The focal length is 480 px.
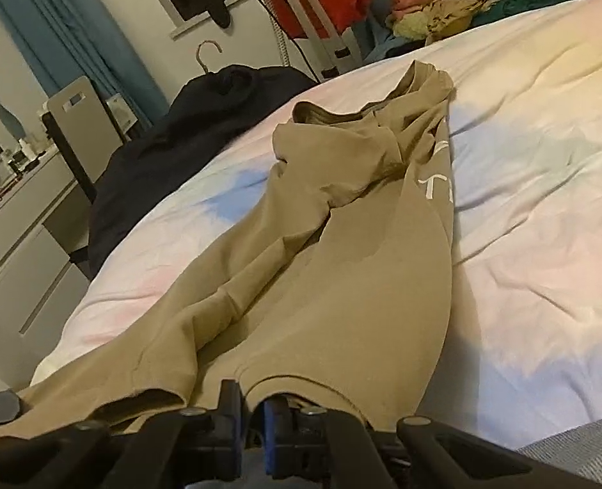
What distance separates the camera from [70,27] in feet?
6.20

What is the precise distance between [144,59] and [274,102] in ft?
4.89

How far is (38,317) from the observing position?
132.0cm

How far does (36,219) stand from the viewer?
4.577 feet

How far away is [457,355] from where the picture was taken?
0.33 metres

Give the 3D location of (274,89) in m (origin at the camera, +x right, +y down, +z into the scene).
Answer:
(-0.046, -0.300, 0.889)

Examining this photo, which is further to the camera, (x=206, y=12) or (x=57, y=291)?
(x=206, y=12)

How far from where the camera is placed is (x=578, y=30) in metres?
0.59

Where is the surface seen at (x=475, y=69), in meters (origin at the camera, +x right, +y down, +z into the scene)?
(0.261, -0.259, 0.638)

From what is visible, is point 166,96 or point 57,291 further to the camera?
point 166,96

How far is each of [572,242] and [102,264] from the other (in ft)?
2.52

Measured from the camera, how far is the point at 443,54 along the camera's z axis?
745 mm

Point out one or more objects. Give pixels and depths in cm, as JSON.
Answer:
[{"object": "dark garment", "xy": [187, 136], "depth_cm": 83.8}, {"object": "bed", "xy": [590, 239], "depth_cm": 33.6}]

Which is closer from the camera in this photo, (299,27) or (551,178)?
(551,178)

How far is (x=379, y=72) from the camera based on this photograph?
2.679 feet

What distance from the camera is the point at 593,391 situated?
249mm

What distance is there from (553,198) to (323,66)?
1127 mm

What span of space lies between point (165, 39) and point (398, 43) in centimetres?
109.6
